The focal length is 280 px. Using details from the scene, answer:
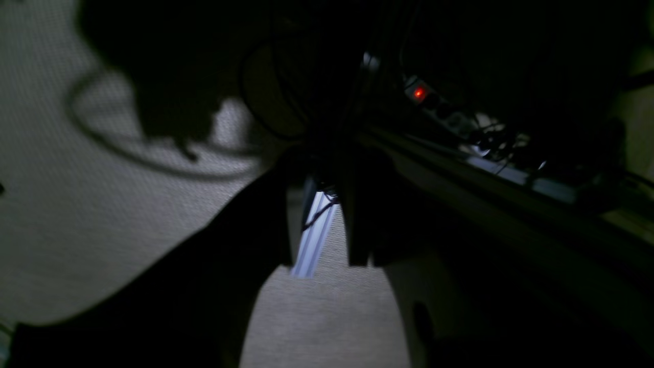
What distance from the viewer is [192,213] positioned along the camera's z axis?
638 millimetres

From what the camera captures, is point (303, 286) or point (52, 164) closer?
point (52, 164)

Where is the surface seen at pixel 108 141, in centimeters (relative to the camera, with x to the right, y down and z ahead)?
(-44.7, -9.1, 54.9)

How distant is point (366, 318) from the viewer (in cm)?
88.1

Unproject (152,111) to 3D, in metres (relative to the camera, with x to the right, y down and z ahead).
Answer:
(-0.357, -0.150, 0.547)

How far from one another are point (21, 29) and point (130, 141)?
9.44 inches

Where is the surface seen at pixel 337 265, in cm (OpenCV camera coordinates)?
(1.4, 22.0, 78.5)

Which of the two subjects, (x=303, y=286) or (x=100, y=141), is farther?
(x=303, y=286)

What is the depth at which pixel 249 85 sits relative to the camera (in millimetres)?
566

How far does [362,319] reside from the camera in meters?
0.879

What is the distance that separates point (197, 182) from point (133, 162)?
13.0 cm

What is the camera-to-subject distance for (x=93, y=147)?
54.8 cm

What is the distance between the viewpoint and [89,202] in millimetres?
582

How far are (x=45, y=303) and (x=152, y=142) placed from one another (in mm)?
478

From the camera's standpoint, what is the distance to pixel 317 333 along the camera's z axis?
2.798 ft

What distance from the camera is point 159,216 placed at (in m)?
0.625

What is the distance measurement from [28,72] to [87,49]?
0.112 metres

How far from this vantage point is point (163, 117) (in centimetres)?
55.6

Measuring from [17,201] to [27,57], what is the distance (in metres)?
0.288

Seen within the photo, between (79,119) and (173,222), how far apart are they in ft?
0.871

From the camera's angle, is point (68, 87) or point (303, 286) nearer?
point (68, 87)
